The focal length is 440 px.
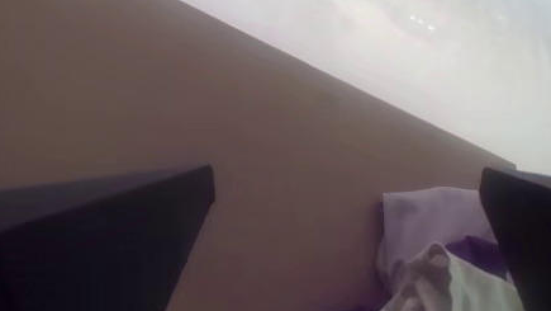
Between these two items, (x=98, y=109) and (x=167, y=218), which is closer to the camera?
(x=167, y=218)

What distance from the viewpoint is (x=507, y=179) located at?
88 mm

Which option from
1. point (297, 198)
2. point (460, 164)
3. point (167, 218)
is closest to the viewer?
point (167, 218)

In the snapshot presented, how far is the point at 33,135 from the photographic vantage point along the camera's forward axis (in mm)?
410

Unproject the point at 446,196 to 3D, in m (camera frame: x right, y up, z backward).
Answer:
(0.191, -0.051, -0.467)

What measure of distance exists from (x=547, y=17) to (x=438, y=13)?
164 millimetres

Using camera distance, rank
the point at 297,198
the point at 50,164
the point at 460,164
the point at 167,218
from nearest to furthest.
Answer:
the point at 167,218 → the point at 50,164 → the point at 297,198 → the point at 460,164

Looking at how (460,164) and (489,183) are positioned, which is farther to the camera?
(460,164)

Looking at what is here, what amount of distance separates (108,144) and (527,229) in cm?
42.2

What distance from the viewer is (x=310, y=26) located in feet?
2.208

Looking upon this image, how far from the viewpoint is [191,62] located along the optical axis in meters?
0.506

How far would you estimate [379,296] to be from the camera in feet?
1.478

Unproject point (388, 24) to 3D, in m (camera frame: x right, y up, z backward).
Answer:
(0.169, 0.195, -0.619)

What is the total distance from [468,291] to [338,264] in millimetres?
174

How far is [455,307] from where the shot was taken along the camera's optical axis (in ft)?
0.926

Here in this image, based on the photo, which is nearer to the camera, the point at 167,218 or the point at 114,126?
the point at 167,218

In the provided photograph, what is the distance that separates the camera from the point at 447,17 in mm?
569

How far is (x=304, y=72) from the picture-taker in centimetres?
54.8

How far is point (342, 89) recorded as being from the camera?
1.821 feet

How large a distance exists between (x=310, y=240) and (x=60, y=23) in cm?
38.4

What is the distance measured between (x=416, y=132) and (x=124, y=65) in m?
0.379

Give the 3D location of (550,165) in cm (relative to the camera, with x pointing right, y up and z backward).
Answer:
(54.8, -4.3, -75.9)

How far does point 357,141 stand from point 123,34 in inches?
12.37
